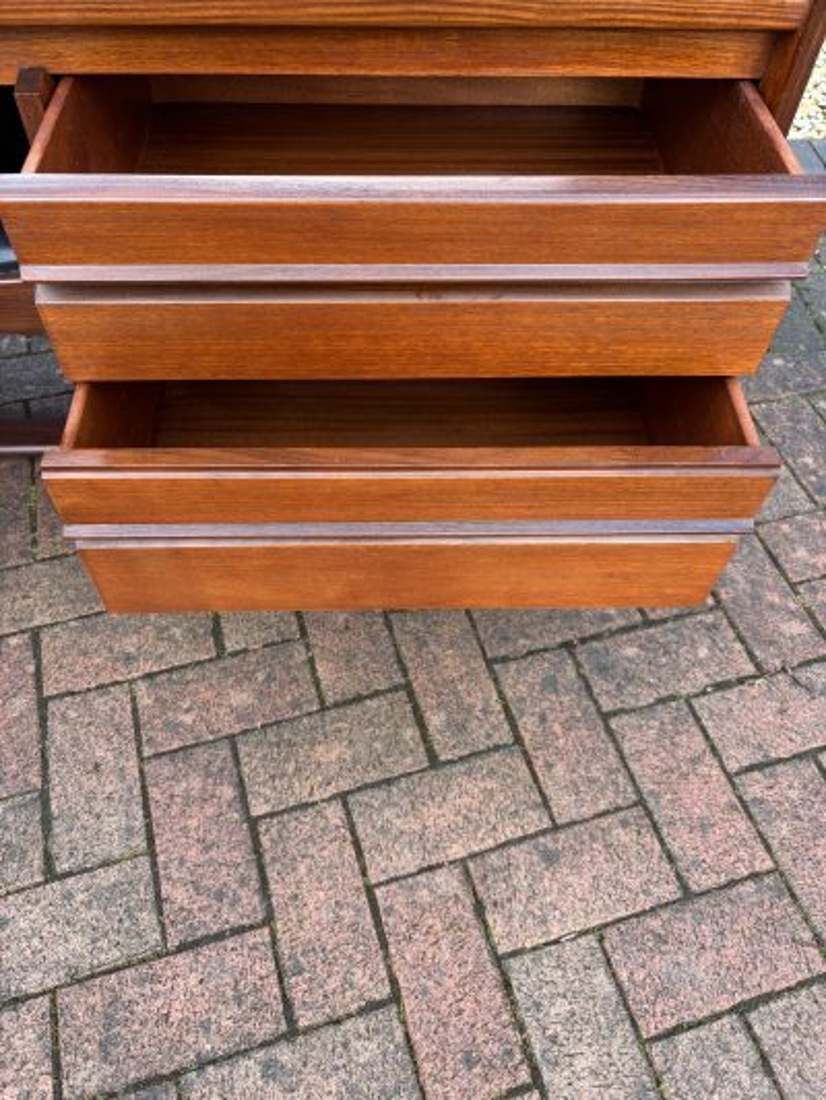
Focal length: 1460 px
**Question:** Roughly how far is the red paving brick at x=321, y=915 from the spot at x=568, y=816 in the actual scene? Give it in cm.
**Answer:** It comes to 22.1 cm.

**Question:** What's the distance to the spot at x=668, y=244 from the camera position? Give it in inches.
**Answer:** That's 40.8 in.

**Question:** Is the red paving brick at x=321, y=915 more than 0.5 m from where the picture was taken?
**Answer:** yes

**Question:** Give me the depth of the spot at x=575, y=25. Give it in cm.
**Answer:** The spot at x=575, y=25 sits about 102.4 cm away.

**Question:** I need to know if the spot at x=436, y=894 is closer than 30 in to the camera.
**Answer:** no

